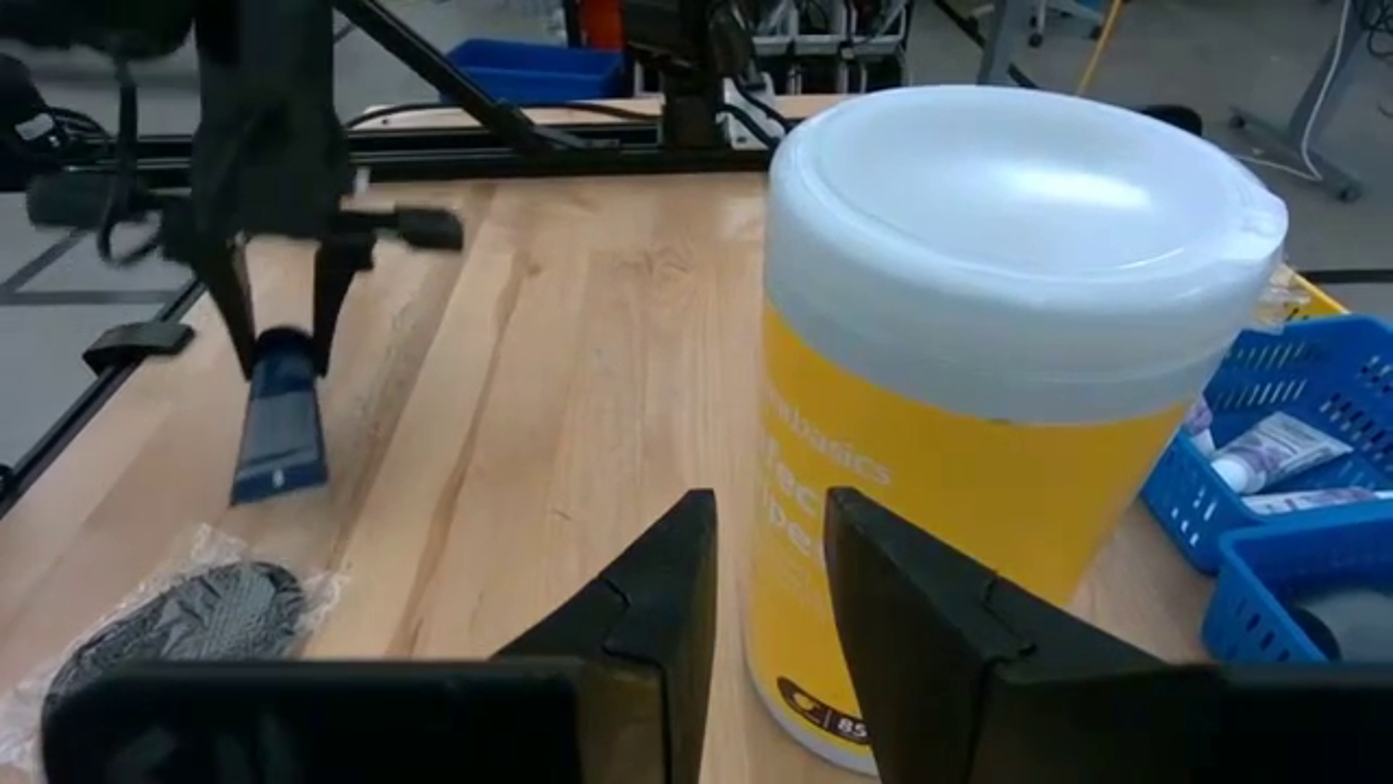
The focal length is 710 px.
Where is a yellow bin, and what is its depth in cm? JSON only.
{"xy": [1024, 242], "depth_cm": 13.0}
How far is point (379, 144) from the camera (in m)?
0.65
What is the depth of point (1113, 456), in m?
0.14
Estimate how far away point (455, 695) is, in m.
0.04
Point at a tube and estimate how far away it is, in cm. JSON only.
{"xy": [1285, 447], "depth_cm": 35.5}
